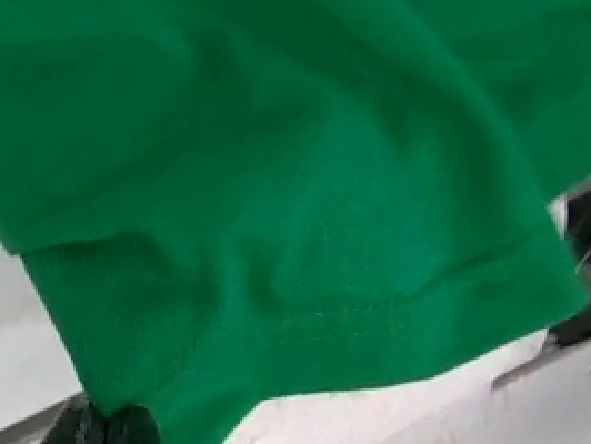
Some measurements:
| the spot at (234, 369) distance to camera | 16.5 centimeters |
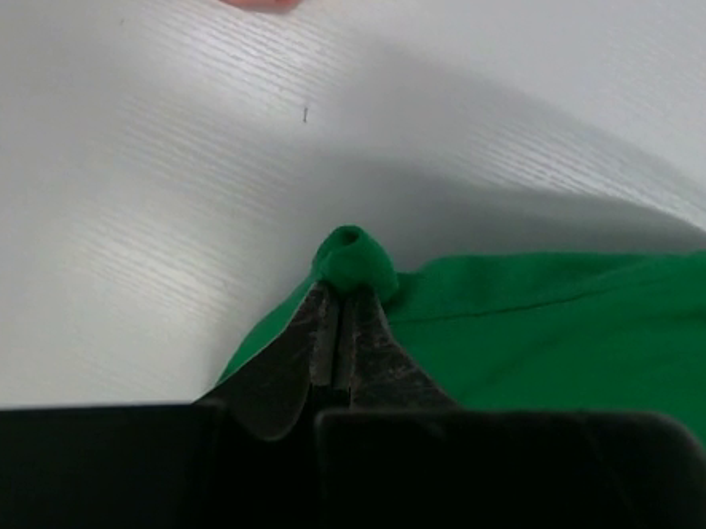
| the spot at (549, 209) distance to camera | 30.3 centimeters |
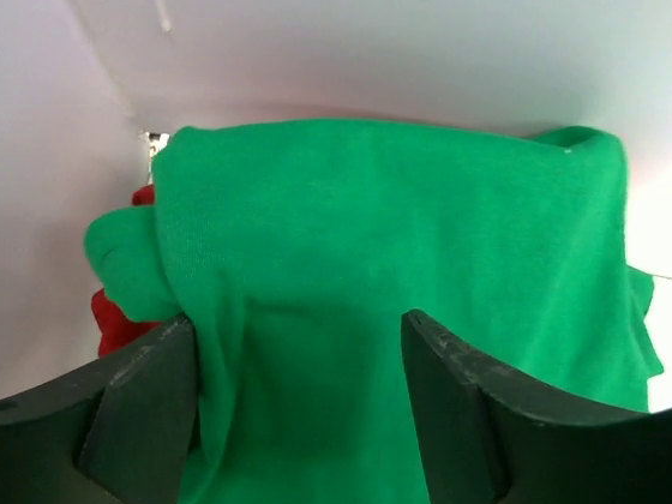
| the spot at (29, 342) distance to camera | 21.5 centimeters |
